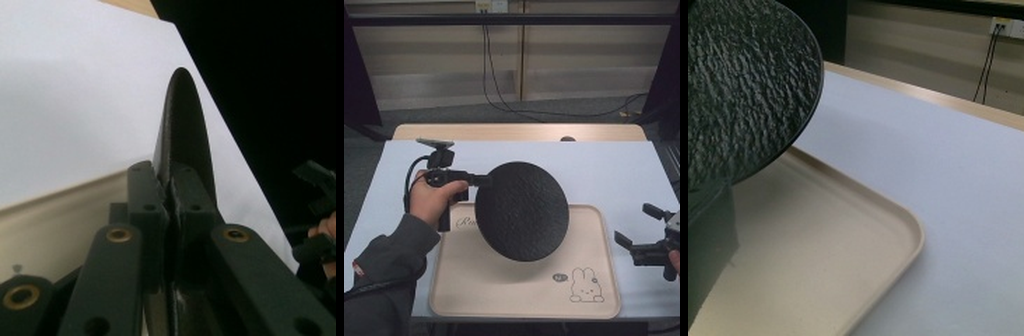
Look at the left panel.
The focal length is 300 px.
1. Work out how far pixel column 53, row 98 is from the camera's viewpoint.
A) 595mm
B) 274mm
B
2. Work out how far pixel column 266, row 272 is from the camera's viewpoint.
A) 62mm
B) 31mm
A
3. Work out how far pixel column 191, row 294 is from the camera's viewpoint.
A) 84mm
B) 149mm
A
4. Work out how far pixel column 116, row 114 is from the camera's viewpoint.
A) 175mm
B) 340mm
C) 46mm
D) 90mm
B
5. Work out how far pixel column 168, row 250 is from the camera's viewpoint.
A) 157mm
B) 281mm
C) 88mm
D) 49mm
C
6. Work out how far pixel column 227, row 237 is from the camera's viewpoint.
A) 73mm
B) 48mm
A
